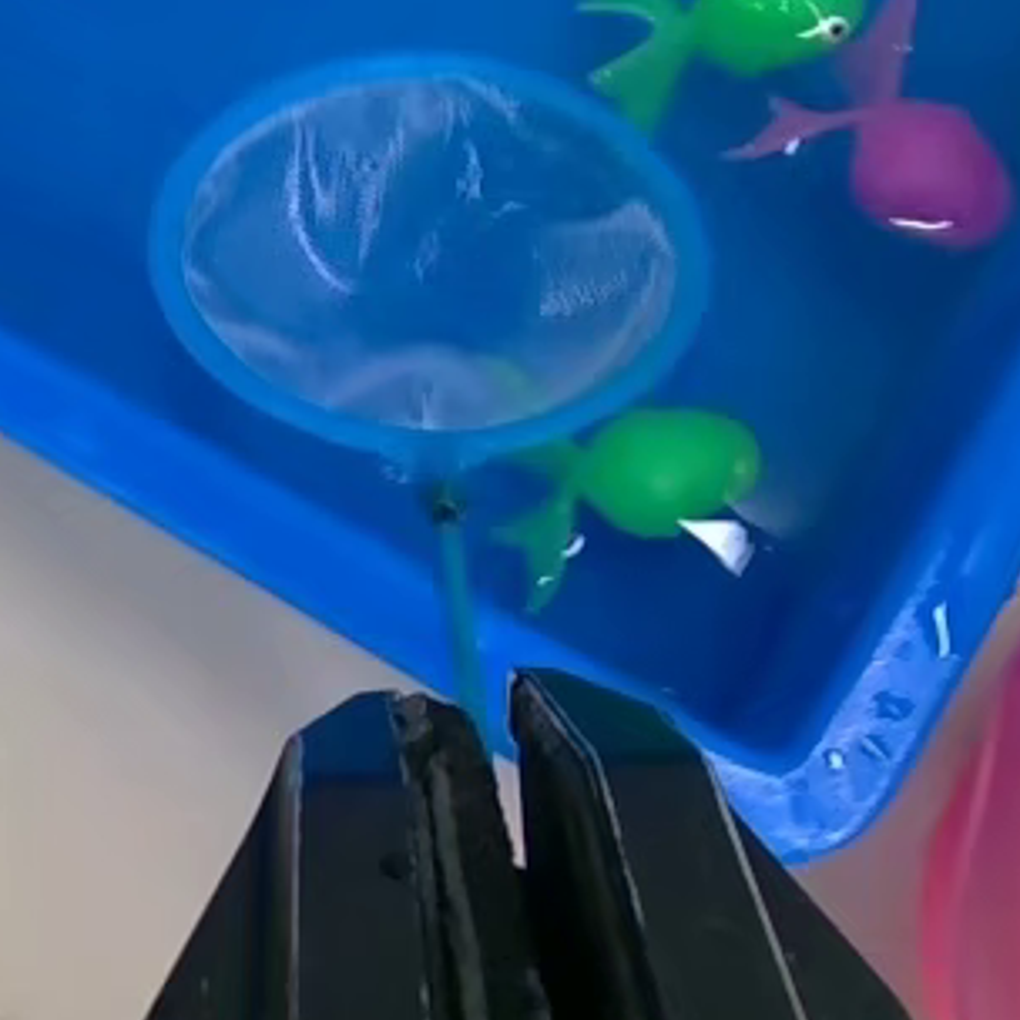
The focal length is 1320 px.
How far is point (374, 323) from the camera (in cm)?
18.1
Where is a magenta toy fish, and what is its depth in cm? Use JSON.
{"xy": [924, 176], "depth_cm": 19.4}
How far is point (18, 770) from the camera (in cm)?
22.1
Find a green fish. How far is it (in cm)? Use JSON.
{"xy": [649, 471], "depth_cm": 18.9}
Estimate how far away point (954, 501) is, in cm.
14.4
